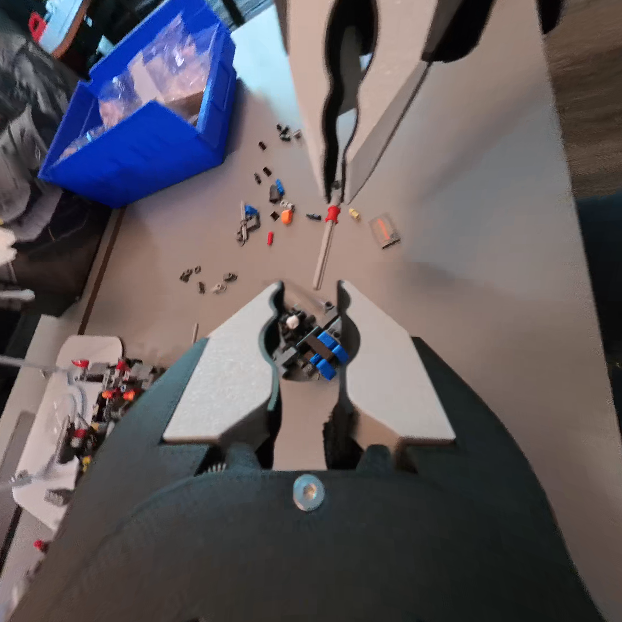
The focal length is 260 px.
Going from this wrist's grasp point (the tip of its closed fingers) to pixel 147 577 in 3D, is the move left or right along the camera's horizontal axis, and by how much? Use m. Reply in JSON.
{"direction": "left", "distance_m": 0.025}

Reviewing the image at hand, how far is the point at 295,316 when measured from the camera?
21.2 centimetres

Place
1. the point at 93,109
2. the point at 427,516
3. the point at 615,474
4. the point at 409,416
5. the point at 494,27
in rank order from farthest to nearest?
the point at 93,109 → the point at 494,27 → the point at 615,474 → the point at 409,416 → the point at 427,516

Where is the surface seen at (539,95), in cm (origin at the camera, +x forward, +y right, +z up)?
(20.3, 17.8, 16.7)

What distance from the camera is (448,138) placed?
22.8 centimetres

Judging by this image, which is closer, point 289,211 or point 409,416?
point 409,416

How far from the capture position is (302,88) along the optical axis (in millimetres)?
123

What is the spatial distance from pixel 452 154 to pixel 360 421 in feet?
0.810

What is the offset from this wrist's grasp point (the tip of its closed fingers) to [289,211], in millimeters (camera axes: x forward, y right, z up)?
(125, -23, 90)

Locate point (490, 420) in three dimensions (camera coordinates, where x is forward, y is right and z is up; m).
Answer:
(0.066, 0.045, -0.028)

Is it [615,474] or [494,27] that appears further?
[494,27]

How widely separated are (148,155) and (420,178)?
35.4 centimetres

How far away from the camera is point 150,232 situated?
40.6 centimetres

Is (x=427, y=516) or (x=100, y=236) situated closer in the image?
(x=427, y=516)

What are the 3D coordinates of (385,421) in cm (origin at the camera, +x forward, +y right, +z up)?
(6.5, 1.9, -2.8)

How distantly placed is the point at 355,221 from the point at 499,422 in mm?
213

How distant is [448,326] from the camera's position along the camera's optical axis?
0.186 metres

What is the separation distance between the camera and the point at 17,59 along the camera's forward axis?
1.285ft

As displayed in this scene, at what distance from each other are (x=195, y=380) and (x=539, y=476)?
18.8 centimetres

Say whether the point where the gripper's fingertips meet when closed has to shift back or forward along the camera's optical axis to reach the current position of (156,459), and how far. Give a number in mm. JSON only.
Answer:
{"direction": "back", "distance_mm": 94}

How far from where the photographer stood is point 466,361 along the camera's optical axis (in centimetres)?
17.5

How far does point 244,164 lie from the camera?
347mm

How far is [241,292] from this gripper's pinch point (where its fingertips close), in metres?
0.153

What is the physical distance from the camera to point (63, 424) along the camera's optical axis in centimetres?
27.8

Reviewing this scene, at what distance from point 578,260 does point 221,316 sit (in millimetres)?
295

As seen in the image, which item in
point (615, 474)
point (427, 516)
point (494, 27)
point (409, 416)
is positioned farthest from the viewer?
point (494, 27)

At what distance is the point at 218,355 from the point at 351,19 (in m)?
0.156
